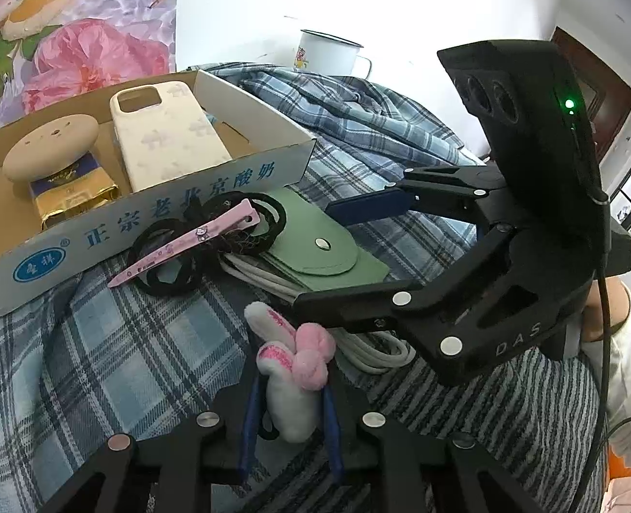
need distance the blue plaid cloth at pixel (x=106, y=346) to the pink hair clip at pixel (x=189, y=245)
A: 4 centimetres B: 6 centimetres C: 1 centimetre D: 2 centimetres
B
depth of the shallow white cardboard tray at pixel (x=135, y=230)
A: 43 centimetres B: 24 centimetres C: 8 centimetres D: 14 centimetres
D
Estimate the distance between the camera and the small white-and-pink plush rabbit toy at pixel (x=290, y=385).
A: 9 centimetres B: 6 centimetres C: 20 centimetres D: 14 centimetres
A
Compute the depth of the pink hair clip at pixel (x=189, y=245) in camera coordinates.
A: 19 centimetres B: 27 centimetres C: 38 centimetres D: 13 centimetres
D
